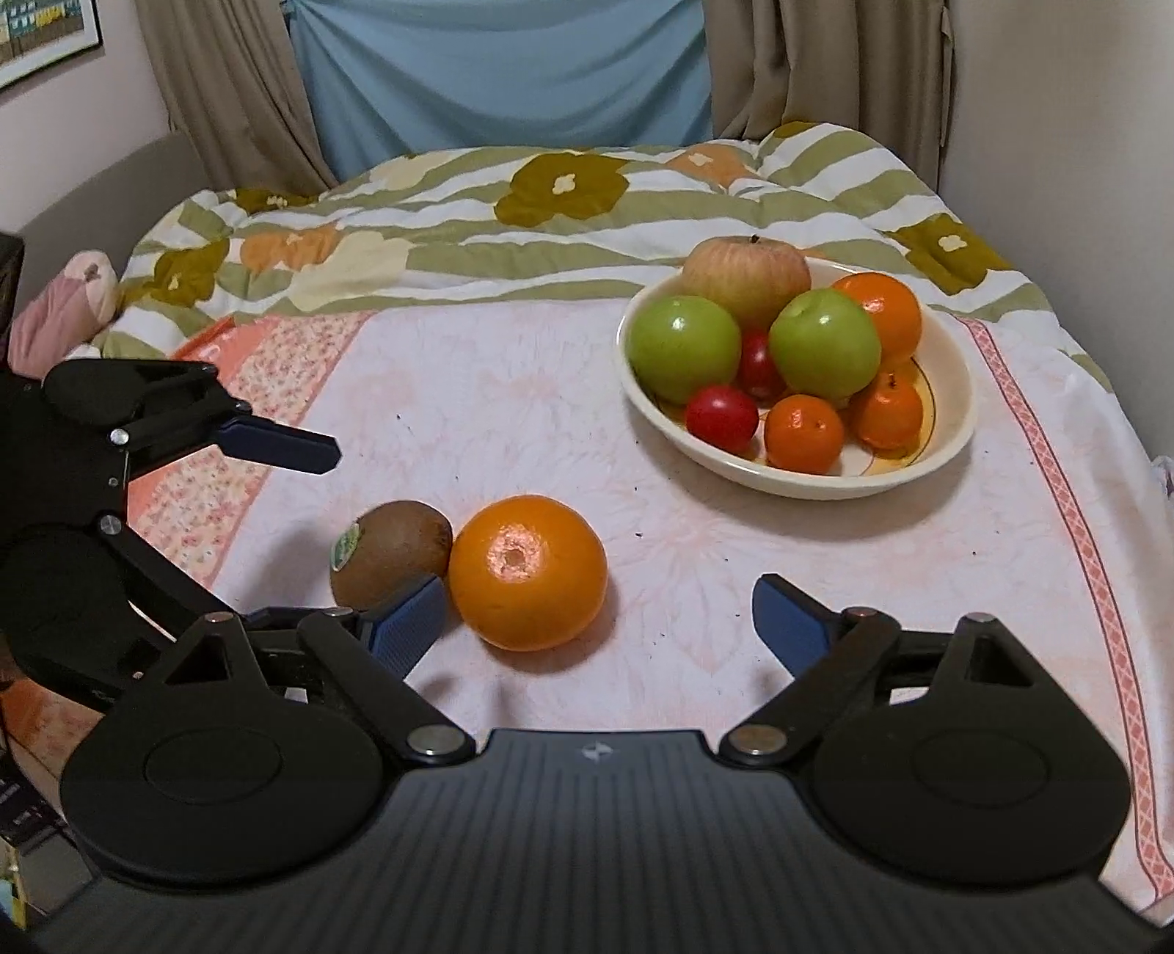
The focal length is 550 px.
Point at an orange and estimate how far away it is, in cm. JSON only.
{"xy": [527, 564], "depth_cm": 18.2}
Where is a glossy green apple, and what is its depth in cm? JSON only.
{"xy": [825, 346], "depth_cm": 22.2}
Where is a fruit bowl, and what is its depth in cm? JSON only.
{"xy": [939, 369], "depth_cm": 26.5}
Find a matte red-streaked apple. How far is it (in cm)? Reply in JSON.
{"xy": [752, 276], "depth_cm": 26.1}
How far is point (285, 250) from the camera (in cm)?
91.6
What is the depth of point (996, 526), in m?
0.21
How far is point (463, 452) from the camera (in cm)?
28.3
